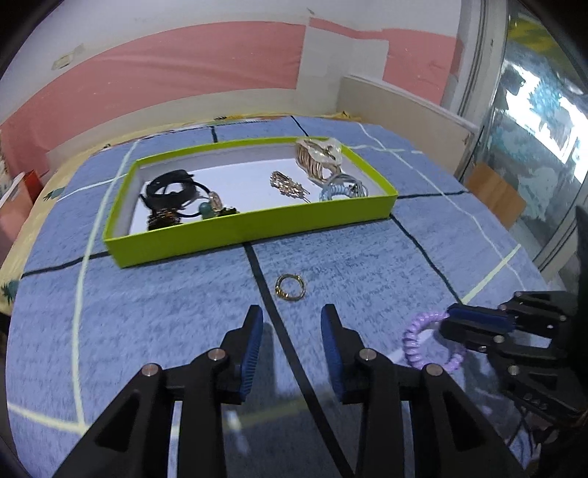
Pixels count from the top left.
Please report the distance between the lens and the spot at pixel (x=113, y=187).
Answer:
Depth: 9.0 inches.
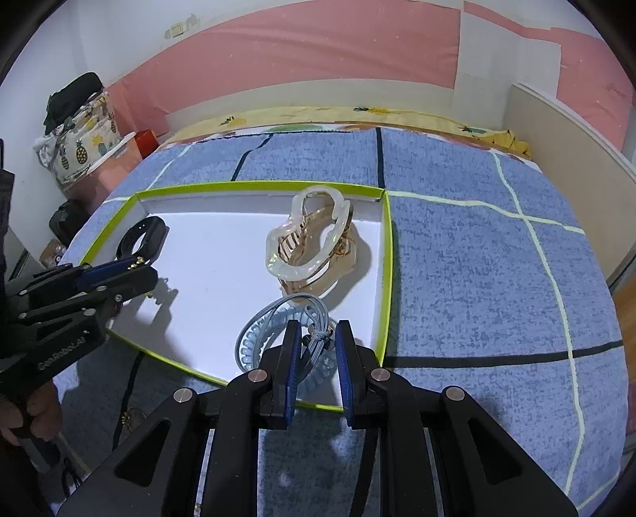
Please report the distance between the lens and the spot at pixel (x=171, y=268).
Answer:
Depth: 7.3 inches.
